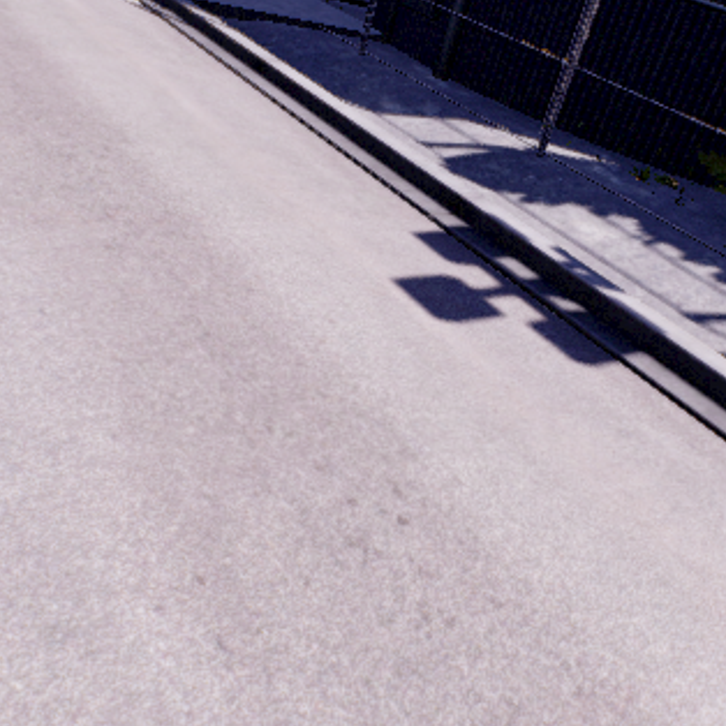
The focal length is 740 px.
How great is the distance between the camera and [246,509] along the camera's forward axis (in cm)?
393

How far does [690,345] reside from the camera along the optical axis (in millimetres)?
6197

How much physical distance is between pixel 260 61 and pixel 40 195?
6.12m

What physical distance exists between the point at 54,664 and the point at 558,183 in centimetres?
922

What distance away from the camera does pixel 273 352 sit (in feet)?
16.9

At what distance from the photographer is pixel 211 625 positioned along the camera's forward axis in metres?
3.36

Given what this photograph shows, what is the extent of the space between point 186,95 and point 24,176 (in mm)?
3653

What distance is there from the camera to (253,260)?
20.4 feet

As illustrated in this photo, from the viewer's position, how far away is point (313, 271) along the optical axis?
6311 millimetres

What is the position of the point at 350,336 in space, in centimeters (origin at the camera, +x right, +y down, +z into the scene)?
(-7, -22, 557)

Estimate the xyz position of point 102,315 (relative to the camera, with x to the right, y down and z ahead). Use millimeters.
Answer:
(-1645, -339, 5074)

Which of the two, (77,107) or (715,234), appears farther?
(715,234)

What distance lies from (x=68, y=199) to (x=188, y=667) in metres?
4.39

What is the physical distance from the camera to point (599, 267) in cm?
871

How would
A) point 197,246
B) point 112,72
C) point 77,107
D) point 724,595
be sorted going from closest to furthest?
point 724,595
point 197,246
point 77,107
point 112,72

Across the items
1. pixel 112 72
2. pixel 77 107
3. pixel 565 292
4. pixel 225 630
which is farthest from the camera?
pixel 112 72

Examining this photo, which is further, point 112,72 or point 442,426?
point 112,72

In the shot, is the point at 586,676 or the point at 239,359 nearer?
the point at 586,676

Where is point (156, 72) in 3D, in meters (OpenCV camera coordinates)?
(-2.74, -3.96, 10.13)

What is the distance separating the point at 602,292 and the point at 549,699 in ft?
14.0

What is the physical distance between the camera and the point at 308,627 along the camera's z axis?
3.44m

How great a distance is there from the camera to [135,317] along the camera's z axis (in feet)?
16.9

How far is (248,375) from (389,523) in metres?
1.42
